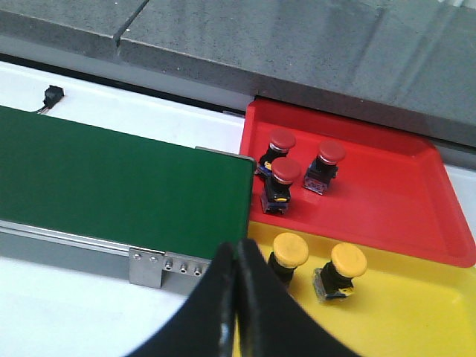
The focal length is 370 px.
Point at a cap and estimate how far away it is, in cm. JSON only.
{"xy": [290, 247], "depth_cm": 37.3}
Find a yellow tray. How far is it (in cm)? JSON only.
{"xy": [412, 305], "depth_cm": 43.8}
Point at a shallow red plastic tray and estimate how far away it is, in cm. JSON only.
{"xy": [390, 200], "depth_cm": 55.5}
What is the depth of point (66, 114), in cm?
55.6
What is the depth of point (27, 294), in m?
0.369
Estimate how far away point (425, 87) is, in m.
0.629
